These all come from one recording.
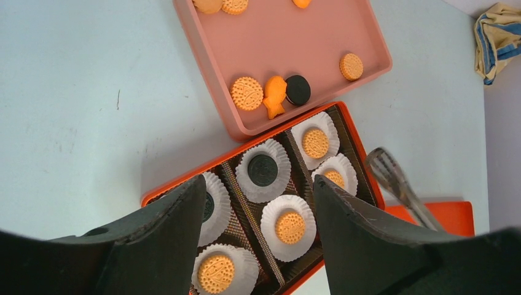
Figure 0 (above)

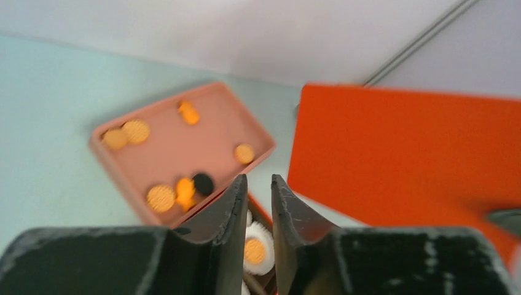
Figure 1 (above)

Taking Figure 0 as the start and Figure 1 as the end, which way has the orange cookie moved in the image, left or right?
left
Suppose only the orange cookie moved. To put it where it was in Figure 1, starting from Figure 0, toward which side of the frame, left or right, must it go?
left
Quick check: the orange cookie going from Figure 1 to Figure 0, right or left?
right
